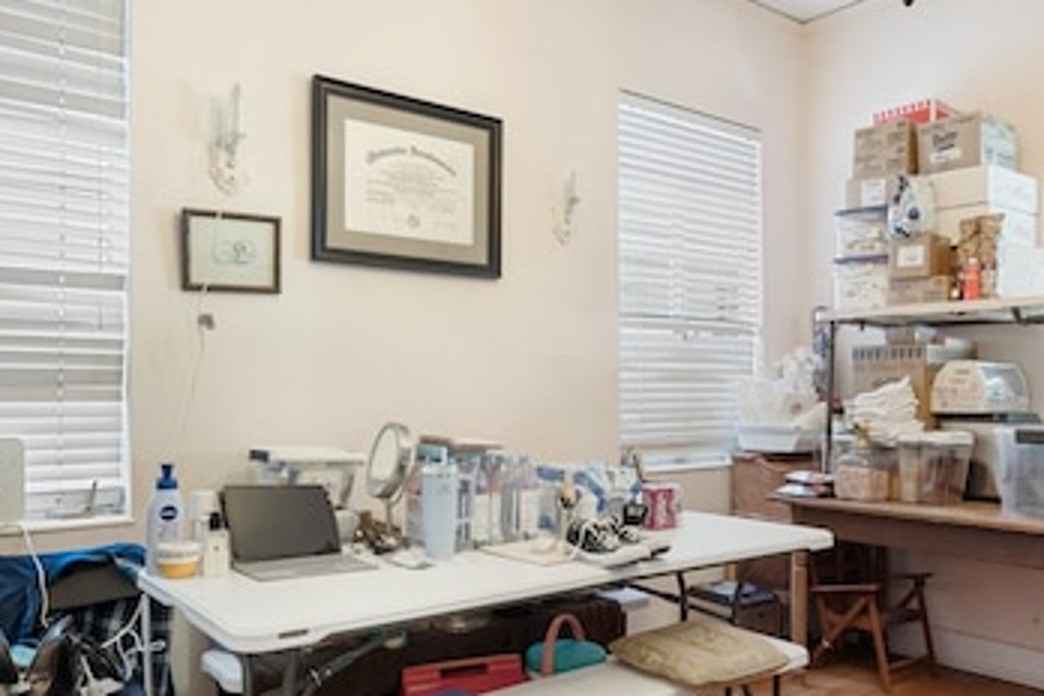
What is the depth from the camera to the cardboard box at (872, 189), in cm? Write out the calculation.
Edge pixels: (843, 207), (902, 176)
Physical size parallel to the image plane ≈ 28.9 cm
Size in the image = √((902 − 843)² + (207 − 176)²) = 67 px
Focal length ≈ 870 px
Depth = focal length × physical size / size in the image = 870 × 28.9 / 67 = 375.3 cm
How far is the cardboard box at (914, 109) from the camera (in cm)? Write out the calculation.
Edge pixels: (872, 123), (951, 106)
Physical size parallel to the image plane ≈ 34.2 cm
Size in the image = √((951 − 872)² + (123 − 106)²) = 81 px
Depth = focal length × physical size / size in the image = 870 × 34.2 / 81 = 367.3 cm
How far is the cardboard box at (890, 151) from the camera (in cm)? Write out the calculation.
Edge pixels: (852, 147), (918, 147)
Physical size parallel to the image plane ≈ 28.5 cm
Size in the image = 918 − 852 = 66 px
Depth = focal length × physical size / size in the image = 870 × 28.5 / 66 = 375.7 cm
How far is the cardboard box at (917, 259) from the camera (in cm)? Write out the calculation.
Edge pixels: (888, 256), (954, 256)
Physical size parallel to the image plane ≈ 26.5 cm
Size in the image = 954 − 888 = 66 px
Depth = focal length × physical size / size in the image = 870 × 26.5 / 66 = 349.3 cm
